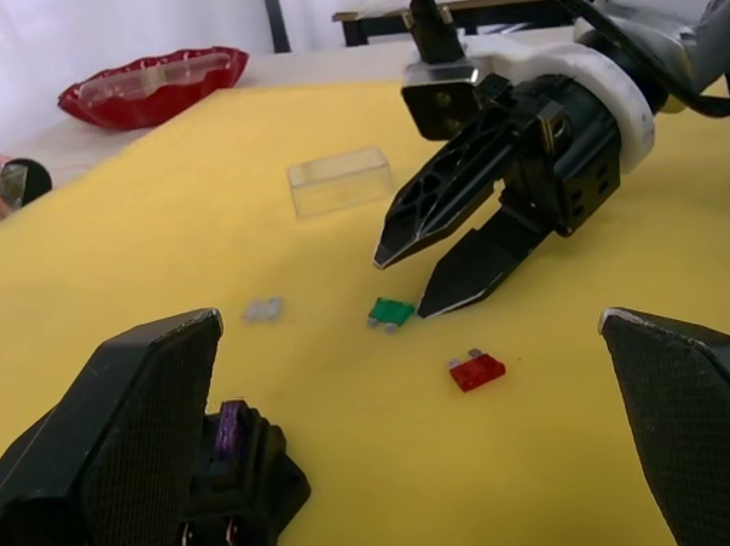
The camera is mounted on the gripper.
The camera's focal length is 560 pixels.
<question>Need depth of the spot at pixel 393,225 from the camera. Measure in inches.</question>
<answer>around 9.3 inches</answer>
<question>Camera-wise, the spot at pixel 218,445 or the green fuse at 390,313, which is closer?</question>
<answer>the spot at pixel 218,445</answer>
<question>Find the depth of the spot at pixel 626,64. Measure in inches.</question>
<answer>around 8.8 inches</answer>
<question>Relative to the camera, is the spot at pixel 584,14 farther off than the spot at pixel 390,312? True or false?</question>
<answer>false</answer>
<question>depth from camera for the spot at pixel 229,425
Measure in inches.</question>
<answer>around 6.7 inches</answer>
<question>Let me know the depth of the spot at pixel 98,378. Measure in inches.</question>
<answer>around 2.7 inches</answer>
